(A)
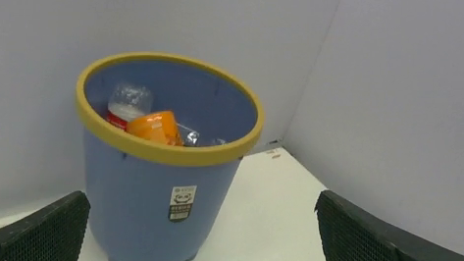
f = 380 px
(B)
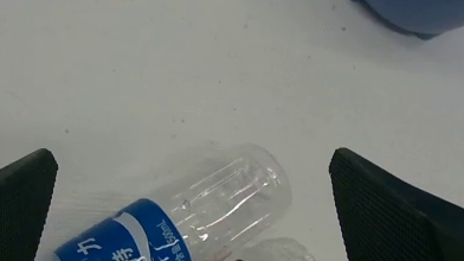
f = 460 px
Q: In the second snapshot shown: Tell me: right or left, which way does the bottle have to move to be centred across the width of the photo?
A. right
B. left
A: A
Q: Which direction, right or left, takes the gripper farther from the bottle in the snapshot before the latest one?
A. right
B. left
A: A
